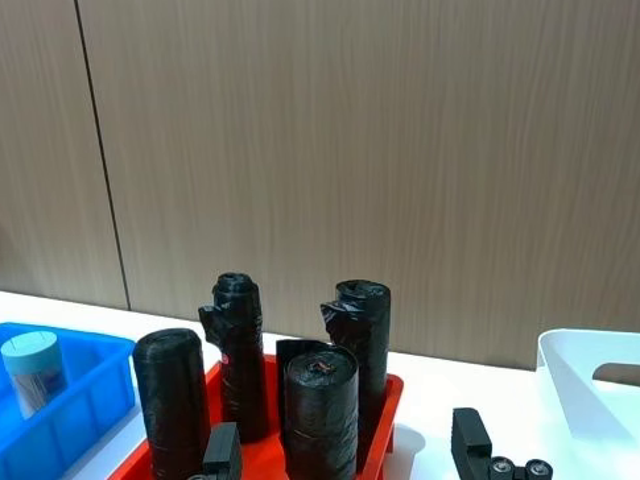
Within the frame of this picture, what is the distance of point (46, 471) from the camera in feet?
1.41

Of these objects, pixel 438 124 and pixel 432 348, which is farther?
pixel 432 348

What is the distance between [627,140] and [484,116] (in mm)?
135

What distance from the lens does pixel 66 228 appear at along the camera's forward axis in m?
0.77

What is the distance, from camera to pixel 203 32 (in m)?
0.61

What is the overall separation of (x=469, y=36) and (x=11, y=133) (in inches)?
24.76

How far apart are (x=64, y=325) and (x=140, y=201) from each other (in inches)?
8.41

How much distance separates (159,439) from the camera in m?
0.35

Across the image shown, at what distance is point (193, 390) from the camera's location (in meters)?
0.35

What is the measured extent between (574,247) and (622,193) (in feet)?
0.23

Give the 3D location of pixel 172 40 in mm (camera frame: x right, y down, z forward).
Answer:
(-173, -234, 625)

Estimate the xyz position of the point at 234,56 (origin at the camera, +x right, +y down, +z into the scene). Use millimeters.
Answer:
(-97, -209, 605)

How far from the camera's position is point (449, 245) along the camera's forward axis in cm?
58.2

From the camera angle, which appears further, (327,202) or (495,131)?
(327,202)

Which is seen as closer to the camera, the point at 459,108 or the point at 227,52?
the point at 459,108

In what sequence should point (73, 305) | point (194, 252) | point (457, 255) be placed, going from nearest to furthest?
point (457, 255) < point (194, 252) < point (73, 305)

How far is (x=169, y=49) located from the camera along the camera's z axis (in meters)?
0.63

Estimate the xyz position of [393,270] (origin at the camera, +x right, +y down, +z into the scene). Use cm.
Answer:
(8.8, 3.7, 61.5)

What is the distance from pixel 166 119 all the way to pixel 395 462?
48.0 centimetres

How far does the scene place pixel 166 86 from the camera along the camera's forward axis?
64.6 cm

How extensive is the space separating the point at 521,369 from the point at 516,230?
0.17 meters

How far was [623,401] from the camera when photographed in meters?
0.45

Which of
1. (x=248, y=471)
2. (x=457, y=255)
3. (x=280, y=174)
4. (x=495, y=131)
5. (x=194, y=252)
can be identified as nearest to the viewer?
(x=248, y=471)
